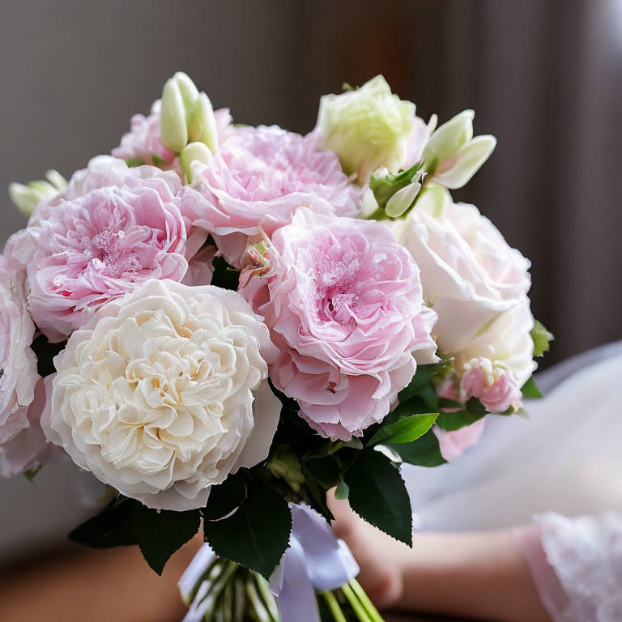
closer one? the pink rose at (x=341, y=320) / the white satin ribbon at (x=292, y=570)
pink rose
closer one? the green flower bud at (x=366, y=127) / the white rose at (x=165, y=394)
white rose
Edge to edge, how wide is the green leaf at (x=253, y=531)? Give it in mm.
34
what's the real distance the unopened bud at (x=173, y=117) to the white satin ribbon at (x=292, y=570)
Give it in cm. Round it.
22
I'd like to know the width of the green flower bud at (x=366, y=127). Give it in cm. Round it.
4
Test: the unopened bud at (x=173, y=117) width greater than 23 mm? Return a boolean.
False
